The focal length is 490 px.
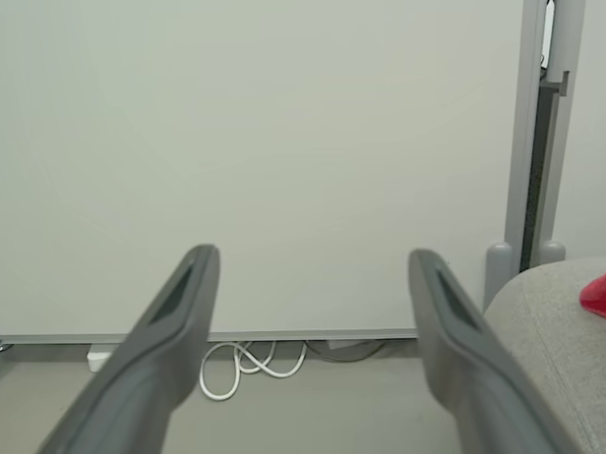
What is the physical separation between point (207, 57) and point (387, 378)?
1.987 feet

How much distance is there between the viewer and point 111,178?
30.94 inches

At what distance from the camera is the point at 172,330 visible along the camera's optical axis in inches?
3.18

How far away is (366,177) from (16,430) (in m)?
0.72

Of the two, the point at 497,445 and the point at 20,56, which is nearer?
the point at 497,445

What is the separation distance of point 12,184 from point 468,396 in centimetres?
90.1

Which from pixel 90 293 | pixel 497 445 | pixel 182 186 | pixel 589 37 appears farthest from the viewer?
pixel 90 293

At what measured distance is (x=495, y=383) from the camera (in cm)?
7.0

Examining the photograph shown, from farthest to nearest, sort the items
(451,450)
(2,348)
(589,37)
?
(2,348) > (451,450) > (589,37)

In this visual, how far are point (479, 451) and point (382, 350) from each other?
2.894 ft

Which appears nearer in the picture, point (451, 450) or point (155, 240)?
point (451, 450)

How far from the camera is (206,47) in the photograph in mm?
690

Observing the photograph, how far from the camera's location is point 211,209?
2.588 feet

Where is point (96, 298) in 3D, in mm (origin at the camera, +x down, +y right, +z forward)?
(131, -378, 885)

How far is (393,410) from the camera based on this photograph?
30.44 inches

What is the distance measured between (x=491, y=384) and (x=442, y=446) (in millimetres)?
720

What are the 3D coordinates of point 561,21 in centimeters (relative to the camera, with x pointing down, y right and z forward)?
(-27.4, 34.2, 62.8)

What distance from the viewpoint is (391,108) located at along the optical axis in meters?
0.70

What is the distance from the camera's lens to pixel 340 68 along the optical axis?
2.234ft

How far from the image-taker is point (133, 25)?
688 mm

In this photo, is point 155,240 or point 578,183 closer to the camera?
point 578,183

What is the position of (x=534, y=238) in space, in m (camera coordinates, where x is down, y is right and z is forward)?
(0.019, 0.370, 0.758)

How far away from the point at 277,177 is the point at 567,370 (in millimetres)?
505
